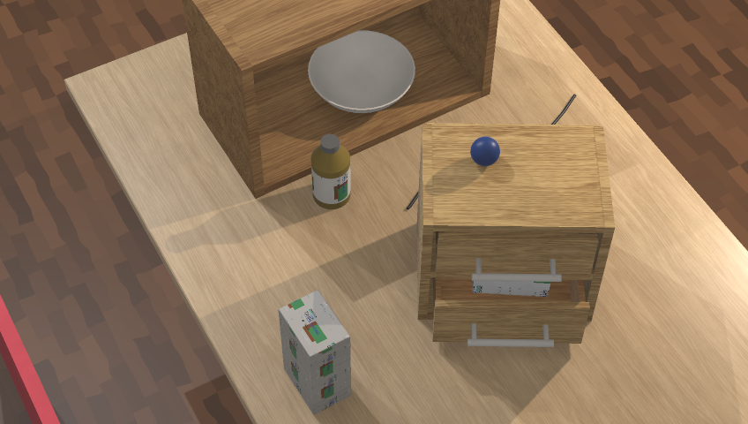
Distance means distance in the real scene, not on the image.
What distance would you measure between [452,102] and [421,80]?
7.2 centimetres

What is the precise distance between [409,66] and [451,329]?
52.4cm

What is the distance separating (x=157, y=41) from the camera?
3358 mm

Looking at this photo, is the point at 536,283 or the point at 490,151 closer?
the point at 490,151

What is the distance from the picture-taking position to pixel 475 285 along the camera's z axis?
6.840 feet

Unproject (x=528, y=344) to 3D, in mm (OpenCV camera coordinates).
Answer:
(227, 193, 1987)

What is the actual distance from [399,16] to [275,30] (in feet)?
1.485

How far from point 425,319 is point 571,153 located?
34.6 cm

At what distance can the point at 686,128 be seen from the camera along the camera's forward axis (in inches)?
125.94

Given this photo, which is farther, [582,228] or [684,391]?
[684,391]

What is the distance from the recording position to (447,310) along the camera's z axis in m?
1.979

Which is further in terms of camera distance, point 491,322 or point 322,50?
point 322,50

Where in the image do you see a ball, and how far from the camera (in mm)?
[485, 151], 1924 mm

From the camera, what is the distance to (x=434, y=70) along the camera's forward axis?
2.377 m

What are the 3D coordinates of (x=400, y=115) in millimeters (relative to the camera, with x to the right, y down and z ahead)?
(46, -165, 2315)

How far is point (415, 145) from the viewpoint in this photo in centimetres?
229.9

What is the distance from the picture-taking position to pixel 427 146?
197.7 cm

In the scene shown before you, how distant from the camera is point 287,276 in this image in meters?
2.139

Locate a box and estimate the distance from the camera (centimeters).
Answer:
(316,352), 186.2 centimeters
